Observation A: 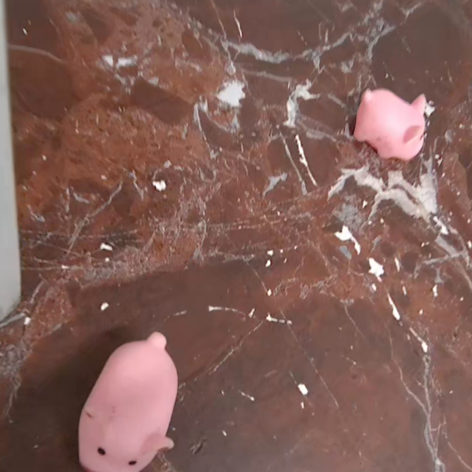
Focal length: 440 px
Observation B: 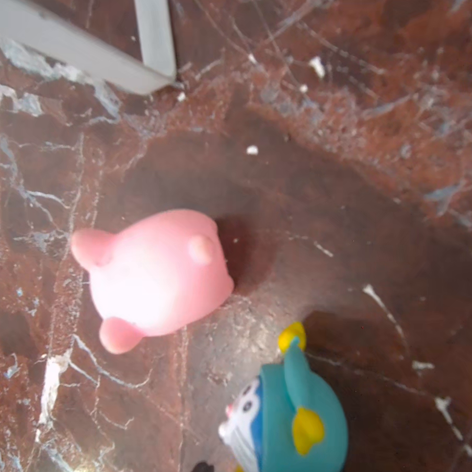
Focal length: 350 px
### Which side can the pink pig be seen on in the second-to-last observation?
left

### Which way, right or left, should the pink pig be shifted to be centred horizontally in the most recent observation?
right

